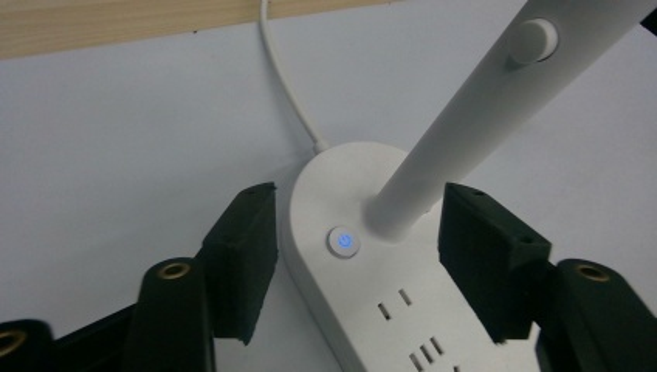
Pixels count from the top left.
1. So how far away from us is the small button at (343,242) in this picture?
16cm
